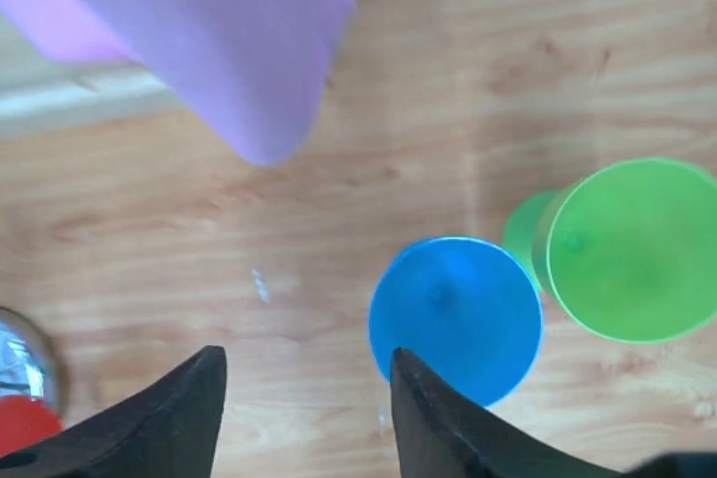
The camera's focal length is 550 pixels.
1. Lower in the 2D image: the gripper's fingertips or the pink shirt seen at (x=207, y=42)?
the gripper's fingertips
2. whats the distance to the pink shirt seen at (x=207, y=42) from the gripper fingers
approximately 10.3 cm
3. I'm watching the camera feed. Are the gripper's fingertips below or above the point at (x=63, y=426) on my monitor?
above
